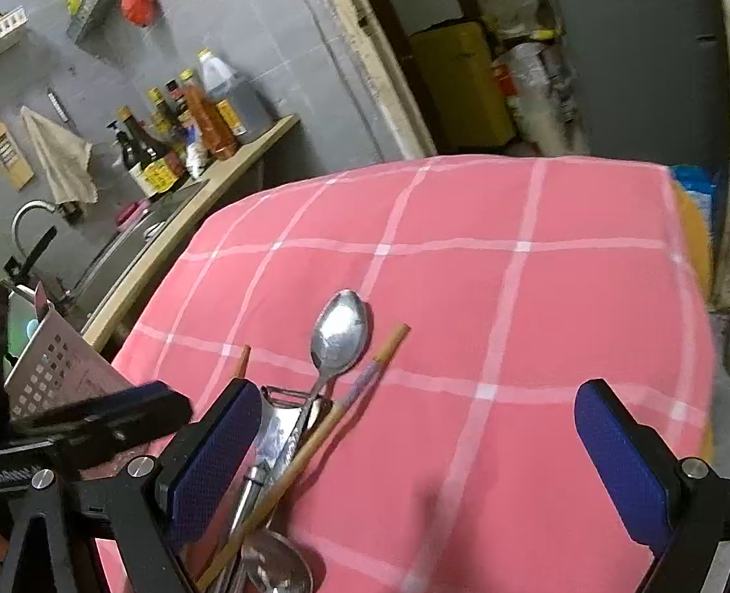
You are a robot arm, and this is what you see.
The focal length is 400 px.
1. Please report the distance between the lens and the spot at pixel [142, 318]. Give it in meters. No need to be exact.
The depth is 0.41m.
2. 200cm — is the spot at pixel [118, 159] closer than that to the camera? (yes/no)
yes
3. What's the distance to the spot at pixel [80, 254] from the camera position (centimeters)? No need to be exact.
Roughly 90cm.
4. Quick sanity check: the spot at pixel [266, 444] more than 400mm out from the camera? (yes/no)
no
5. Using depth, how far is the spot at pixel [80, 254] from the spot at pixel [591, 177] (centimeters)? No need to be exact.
approx 118cm
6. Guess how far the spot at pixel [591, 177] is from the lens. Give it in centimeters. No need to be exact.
Around 25cm.
